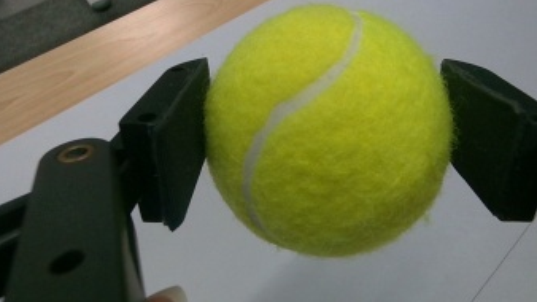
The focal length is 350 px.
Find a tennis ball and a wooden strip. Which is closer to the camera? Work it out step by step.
Tennis ball: pixel (328, 115), depth: about 7.6 cm
Wooden strip: pixel (24, 96), depth: about 31.3 cm
Comparison: 7.6 < 31.3
Closer: tennis ball
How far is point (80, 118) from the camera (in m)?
0.277
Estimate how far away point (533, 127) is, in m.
0.075
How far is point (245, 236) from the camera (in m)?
0.227
